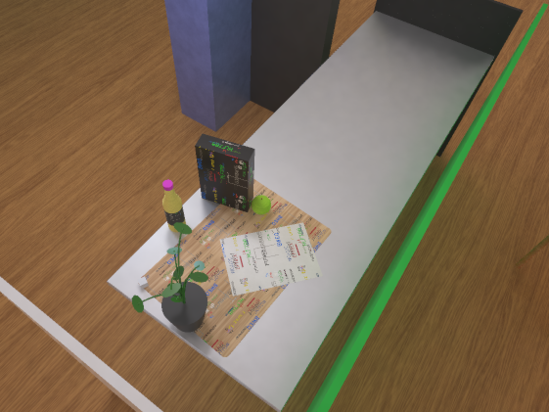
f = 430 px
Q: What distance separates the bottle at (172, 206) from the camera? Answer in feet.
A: about 4.4 ft
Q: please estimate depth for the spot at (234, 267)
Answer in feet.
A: about 4.5 ft
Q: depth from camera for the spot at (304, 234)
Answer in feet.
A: about 4.8 ft
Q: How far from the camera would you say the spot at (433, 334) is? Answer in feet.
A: about 6.8 ft
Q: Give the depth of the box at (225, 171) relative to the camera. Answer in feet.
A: about 4.5 ft
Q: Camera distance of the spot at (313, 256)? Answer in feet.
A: about 4.7 ft
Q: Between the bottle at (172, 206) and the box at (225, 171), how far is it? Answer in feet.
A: about 0.6 ft
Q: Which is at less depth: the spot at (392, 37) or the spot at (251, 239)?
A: the spot at (251, 239)
